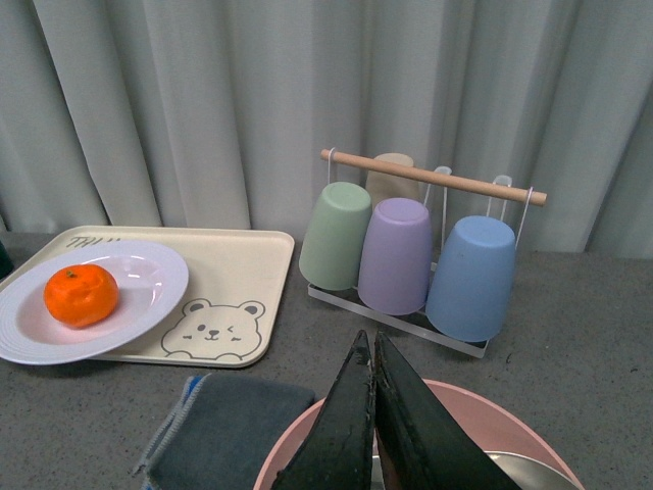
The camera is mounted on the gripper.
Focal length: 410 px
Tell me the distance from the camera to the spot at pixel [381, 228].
38.9 cm.
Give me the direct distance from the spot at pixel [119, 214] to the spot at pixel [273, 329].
34.6 cm.
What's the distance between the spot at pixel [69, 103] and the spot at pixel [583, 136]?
69.1 cm.
